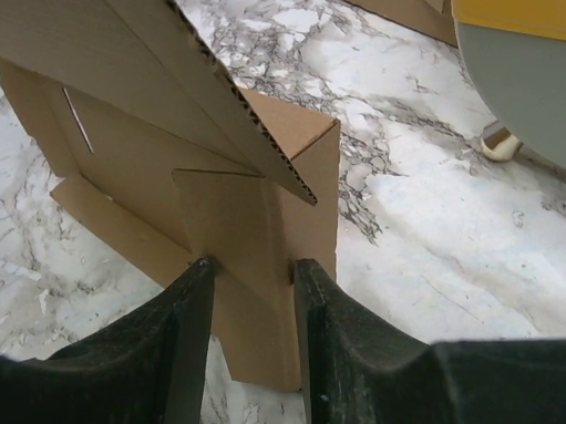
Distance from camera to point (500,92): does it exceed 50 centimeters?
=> no
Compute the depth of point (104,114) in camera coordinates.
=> 20.2 centimeters
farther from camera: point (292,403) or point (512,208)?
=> point (512,208)
